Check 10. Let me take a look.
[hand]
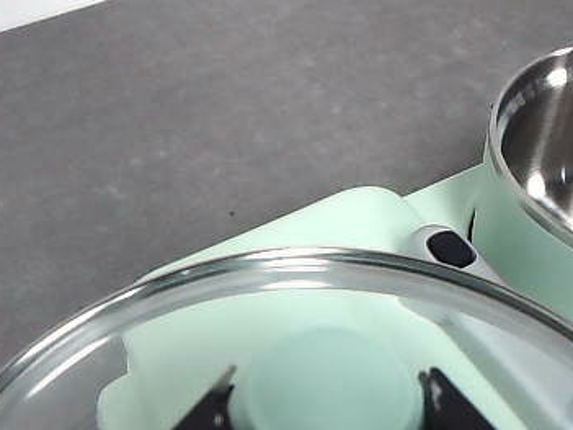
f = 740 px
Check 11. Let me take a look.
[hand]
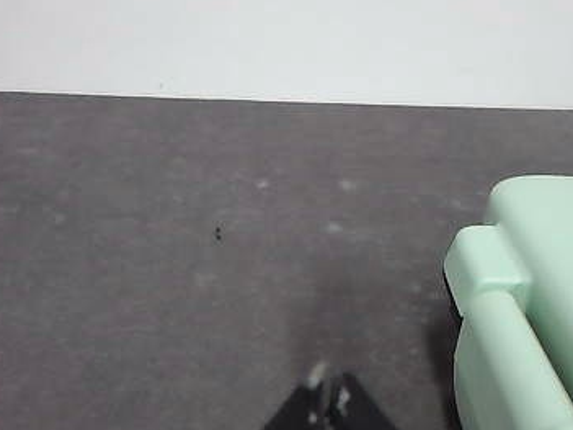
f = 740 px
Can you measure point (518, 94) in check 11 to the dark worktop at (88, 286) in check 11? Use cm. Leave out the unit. 48.9
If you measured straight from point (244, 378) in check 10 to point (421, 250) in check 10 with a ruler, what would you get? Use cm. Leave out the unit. 23.7
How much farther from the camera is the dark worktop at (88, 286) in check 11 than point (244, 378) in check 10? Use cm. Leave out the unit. 31.1
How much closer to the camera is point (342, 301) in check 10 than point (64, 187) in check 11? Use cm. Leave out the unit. 34.7
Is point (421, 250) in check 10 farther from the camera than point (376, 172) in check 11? no
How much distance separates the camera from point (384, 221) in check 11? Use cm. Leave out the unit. 50.0
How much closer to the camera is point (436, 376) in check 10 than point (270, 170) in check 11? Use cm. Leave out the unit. 45.4
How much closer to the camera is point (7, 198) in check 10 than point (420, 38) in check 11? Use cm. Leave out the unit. 16.8
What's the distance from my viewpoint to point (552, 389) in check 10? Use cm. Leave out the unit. 17.1
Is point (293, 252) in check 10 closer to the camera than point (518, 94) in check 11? yes
